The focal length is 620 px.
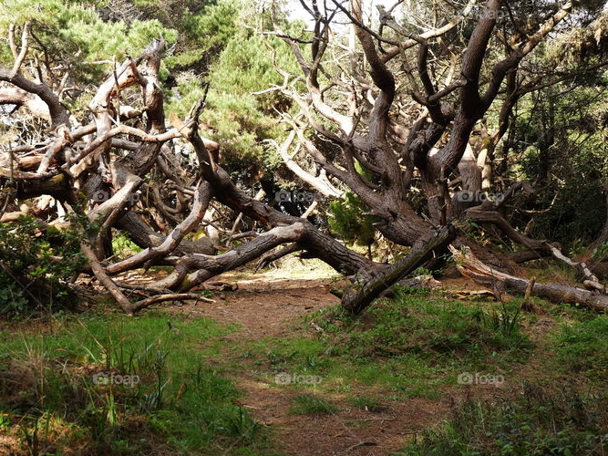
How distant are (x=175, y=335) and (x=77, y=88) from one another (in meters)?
7.93

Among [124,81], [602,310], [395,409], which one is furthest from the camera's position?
[124,81]

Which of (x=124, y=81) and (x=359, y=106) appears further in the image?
(x=359, y=106)

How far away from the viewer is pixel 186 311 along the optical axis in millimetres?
8102

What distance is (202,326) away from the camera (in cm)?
719

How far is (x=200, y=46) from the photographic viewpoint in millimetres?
20980

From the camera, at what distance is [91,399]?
3.74 meters

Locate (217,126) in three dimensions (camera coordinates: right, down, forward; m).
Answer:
(-2.35, -2.76, 16.56)

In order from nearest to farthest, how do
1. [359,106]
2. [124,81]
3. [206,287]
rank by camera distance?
[206,287]
[124,81]
[359,106]

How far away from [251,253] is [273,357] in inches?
136

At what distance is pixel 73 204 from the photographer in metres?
9.66

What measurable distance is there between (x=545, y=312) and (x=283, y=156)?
7650 mm

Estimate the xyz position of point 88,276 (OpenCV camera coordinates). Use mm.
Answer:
(-3054, 691, 8631)

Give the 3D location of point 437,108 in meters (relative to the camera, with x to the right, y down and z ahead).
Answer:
(2.17, -1.96, 10.10)

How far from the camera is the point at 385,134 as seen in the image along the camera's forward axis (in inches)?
485

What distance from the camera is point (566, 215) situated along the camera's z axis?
48.5 ft

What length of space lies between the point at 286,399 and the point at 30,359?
202 cm

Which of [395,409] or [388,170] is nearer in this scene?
[395,409]

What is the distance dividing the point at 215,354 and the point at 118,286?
2454mm

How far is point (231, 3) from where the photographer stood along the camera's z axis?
2054cm

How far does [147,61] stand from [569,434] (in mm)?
9886

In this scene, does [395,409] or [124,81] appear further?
[124,81]

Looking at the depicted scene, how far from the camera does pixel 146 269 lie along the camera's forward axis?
10.0 m
